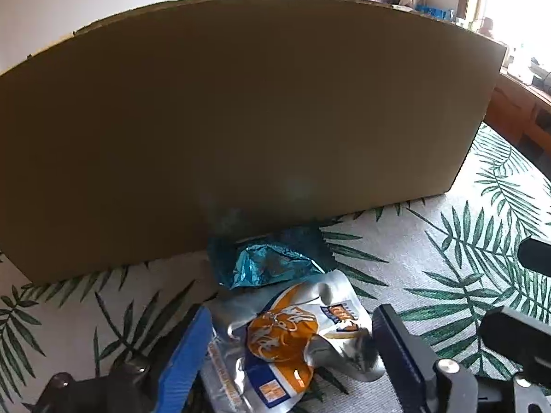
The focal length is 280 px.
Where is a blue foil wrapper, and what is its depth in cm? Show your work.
Position in the image: (298, 253)
Edges: (212, 267), (329, 249)
Size in pixels = √((329 - 212)² + (267 - 249)²) = 118 px
True size ≈ 5.8 cm
Depth = focal length × true size / size in pixels = 280 × 5.8 / 118 = 13.8 cm
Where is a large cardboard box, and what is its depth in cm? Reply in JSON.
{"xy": [170, 126], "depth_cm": 9.0}
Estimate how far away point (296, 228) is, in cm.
15.5
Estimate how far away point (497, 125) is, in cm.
93.8
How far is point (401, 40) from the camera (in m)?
0.088
